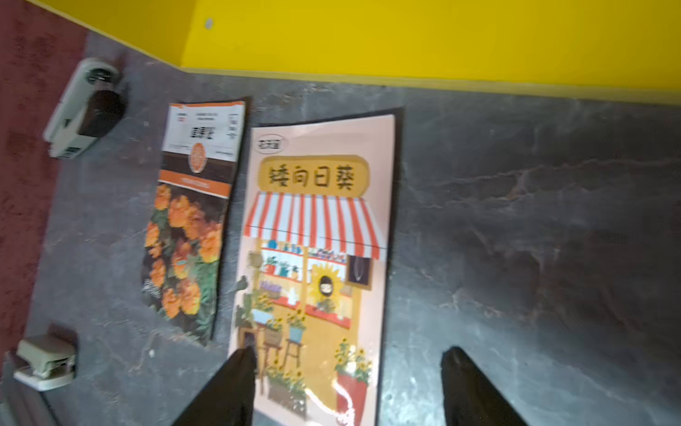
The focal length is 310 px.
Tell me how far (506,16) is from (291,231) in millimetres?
156

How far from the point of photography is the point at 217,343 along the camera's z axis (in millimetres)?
237

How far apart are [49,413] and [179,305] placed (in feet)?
1.036

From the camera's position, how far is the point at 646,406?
11.0cm

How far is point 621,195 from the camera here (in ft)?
0.375

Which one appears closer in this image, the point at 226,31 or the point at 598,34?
the point at 598,34

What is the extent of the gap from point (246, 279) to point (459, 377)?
0.542 feet

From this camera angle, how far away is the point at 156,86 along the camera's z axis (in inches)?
12.46

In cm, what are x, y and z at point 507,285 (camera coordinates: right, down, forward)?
(7.2, 2.9, 13.4)

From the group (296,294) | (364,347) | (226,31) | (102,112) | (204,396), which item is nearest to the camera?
(204,396)

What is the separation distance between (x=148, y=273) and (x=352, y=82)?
0.808 ft

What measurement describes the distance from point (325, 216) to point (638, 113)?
14.6 cm

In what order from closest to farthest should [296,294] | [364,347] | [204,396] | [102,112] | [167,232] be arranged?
[204,396], [364,347], [296,294], [167,232], [102,112]

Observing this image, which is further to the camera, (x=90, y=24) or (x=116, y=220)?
(x=116, y=220)

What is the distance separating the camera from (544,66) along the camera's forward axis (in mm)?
123

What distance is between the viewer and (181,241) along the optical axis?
265 mm

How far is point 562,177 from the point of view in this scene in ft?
0.408

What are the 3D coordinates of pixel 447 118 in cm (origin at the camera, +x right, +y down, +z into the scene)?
(5.3, -4.4, 15.1)

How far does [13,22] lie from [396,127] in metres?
0.605

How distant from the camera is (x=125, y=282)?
320 millimetres

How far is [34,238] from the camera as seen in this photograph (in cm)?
50.4

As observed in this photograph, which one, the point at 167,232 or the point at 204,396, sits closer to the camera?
the point at 204,396

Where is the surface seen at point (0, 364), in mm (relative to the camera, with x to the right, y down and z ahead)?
(-539, 222, 509)
